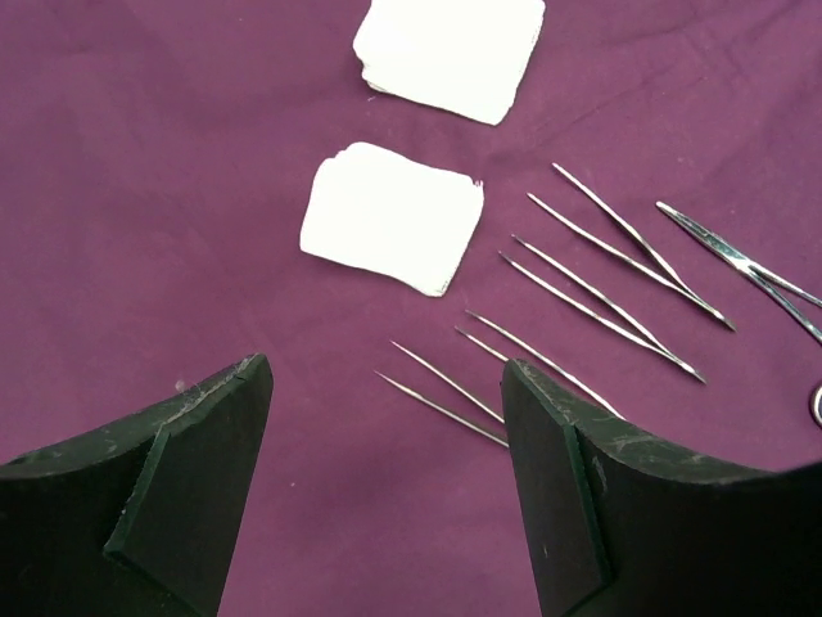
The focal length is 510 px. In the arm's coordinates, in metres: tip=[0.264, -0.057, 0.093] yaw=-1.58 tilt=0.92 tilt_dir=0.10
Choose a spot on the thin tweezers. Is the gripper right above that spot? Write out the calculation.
Thin tweezers: at (446, 411)
Going straight down, the gripper lands at: (414, 355)
Gap right in the picture ≈ 0.014 m
Gap up in the picture ≈ -0.025 m
Picture right, in the arm's axes = (cos(yaw), sin(yaw)) = (cos(-1.58), sin(-1.58)) = (-0.009, -1.000)
Picture up, in the arm's axes = (-sin(yaw), cos(yaw)) = (1.000, -0.009)
Move = gap right × picture right + gap up × picture up = 0.014 × (-0.009, -1.000) + (-0.025) × (1.000, -0.009) = (-0.025, -0.014) m
Target = tip + move = (0.264, -0.057) + (-0.025, -0.014) = (0.239, -0.071) m
Length of the move = √((-0.025)² + (-0.014)²) = 0.029 m
Lined up (within 0.02 m)? 0.029 ≥ 0.02, so no
